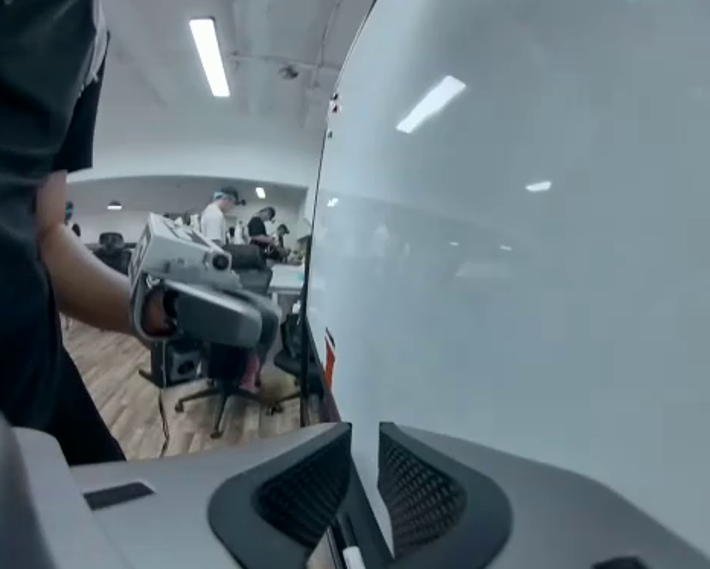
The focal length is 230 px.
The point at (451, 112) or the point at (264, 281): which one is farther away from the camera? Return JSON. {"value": "point at (264, 281)"}
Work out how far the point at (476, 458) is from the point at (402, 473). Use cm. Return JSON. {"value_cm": 3.4}
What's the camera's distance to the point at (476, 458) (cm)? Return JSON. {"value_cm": 6.1}
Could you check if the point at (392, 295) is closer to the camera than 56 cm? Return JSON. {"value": true}
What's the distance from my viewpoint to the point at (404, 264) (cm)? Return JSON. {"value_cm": 20.7}
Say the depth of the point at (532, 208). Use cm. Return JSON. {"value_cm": 9.0}
